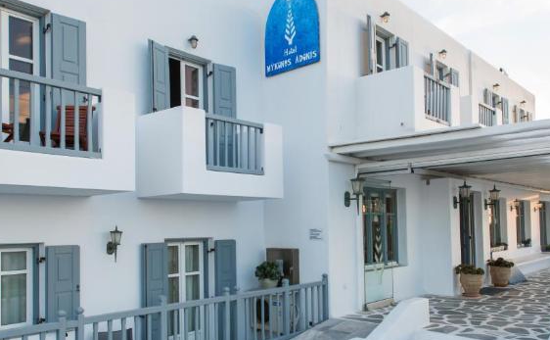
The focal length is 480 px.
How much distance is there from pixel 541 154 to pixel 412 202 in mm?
4679

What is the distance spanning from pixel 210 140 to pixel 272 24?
12.2 feet

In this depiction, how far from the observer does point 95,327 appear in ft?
18.1

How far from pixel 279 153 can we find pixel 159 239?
262cm

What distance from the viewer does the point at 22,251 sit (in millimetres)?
6490

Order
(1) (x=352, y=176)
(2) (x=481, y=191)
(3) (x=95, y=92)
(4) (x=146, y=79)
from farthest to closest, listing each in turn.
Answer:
(2) (x=481, y=191), (1) (x=352, y=176), (4) (x=146, y=79), (3) (x=95, y=92)

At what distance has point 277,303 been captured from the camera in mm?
8382

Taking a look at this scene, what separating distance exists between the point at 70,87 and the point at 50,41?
1.54 meters

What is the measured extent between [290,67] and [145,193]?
407 cm

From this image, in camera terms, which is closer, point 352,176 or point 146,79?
point 146,79

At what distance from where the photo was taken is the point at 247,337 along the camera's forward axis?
7.50m

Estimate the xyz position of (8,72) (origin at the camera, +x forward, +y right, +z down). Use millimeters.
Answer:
(5482, -3029, -1097)

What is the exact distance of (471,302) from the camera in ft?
34.7

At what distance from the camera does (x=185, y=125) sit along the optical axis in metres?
7.21

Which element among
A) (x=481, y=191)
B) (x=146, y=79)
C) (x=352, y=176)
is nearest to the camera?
(x=146, y=79)

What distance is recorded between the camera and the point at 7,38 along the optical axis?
6801 millimetres

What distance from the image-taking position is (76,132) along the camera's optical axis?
19.7ft

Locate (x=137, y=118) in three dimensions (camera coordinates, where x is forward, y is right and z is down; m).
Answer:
(7.84, -2.24, -0.82)

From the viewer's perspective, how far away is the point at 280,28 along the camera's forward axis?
33.3 ft

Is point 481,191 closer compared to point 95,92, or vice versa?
point 95,92

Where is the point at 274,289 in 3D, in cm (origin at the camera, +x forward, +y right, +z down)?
(761, -1, 194)

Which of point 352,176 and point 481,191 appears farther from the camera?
point 481,191

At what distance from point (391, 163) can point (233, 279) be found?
378 centimetres
